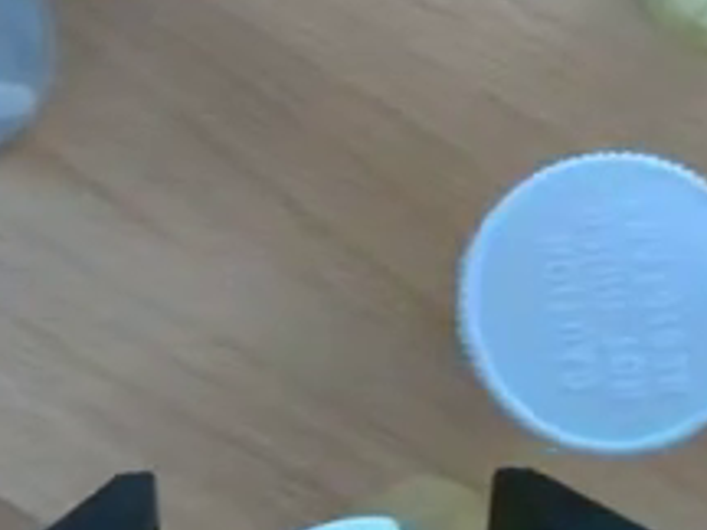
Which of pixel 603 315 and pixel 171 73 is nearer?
pixel 603 315

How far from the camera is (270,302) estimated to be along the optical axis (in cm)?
15.7

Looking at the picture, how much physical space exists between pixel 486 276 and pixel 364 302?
0.064m

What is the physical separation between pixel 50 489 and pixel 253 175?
57 millimetres

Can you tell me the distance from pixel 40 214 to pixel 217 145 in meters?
0.029

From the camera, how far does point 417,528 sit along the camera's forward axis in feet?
0.508

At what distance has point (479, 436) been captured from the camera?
0.155 meters

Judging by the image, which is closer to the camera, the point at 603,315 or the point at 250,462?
the point at 603,315

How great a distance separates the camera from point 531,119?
157mm

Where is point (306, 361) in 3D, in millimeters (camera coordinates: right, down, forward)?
(-7, 14, 157)

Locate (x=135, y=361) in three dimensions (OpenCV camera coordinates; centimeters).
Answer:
(-3.3, 1.5, 15.8)

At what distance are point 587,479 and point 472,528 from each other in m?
0.018

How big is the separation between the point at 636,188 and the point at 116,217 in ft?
0.291

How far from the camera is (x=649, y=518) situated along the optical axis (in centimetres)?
15.4

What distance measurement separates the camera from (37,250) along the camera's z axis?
0.159 metres

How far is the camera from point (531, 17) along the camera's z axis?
15.8 centimetres

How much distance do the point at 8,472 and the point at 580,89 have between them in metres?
0.102

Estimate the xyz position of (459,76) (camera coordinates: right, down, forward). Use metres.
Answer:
(0.015, -0.027, 0.158)

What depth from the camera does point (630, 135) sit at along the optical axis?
15.7 cm

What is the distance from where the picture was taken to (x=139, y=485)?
0.100 meters
